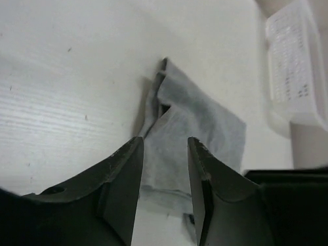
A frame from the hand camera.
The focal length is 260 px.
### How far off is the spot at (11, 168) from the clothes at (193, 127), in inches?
Roughly 8.5 in in a straight line.

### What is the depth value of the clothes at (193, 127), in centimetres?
It's about 34.0 cm away.

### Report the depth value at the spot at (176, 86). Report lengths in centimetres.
It's roughly 31.3 cm from the lens.

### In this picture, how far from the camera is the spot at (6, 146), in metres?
It's roughly 0.190 m from the lens.

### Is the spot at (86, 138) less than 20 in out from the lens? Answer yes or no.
yes

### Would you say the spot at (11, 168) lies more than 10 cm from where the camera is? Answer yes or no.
yes

